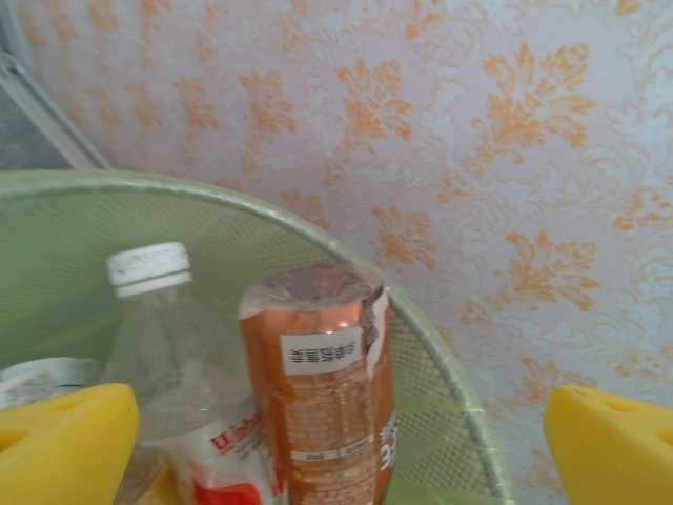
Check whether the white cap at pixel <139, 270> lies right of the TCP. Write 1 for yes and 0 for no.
0
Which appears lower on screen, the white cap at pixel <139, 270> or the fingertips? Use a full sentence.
In the image, the fingertips appear lower than the white cap at pixel <139, 270>.
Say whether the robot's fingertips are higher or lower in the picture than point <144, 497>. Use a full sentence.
In the picture, the robot's fingertips appear higher than point <144, 497>.
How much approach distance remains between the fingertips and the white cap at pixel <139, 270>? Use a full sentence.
In the gripper's forward direction, the gap from the tips to the white cap at pixel <139, 270> measures 0.075 meters.
